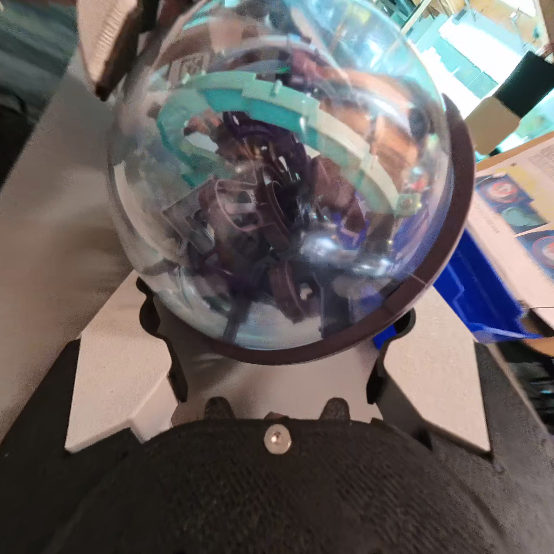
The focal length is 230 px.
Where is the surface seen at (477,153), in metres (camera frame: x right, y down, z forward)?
(1.360, -0.837, 1.580)

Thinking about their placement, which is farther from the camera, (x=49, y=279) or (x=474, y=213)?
(x=474, y=213)

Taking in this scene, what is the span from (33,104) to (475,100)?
6.299 m

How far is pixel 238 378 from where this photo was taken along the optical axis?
159mm

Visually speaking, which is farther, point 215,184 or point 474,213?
point 474,213

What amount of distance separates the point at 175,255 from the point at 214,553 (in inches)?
3.00

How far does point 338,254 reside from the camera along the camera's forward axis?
7.5cm

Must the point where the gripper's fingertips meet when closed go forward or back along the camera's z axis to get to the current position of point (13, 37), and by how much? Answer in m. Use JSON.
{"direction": "forward", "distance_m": 0.918}

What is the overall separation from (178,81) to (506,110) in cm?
221.2

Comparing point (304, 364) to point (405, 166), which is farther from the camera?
point (304, 364)

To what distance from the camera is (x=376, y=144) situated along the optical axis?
0.223 ft

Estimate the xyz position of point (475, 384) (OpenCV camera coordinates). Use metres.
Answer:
(0.055, 0.030, 0.065)

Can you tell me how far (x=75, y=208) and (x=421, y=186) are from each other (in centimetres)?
19.4

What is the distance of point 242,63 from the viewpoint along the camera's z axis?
6.8 cm

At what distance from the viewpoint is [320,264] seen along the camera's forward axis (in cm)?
7.6

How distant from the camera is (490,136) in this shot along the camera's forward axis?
4.970 ft

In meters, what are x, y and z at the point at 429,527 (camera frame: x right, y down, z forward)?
(0.025, 0.042, 0.039)

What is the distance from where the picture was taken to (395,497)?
4.2 cm

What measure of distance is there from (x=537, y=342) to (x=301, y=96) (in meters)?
0.435

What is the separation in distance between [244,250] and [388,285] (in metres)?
0.050

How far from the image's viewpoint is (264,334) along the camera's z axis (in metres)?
0.087

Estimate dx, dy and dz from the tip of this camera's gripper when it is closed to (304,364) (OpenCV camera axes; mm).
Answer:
(23, 88, 43)

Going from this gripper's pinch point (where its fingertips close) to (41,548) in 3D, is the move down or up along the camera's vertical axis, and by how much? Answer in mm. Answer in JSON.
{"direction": "down", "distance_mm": 60}

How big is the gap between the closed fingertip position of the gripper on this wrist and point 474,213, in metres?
0.412

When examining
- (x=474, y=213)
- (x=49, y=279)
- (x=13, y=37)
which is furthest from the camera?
(x=13, y=37)

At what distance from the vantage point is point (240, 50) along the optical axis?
6.9cm

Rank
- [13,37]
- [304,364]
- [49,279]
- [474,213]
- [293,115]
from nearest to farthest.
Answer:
1. [293,115]
2. [49,279]
3. [304,364]
4. [474,213]
5. [13,37]
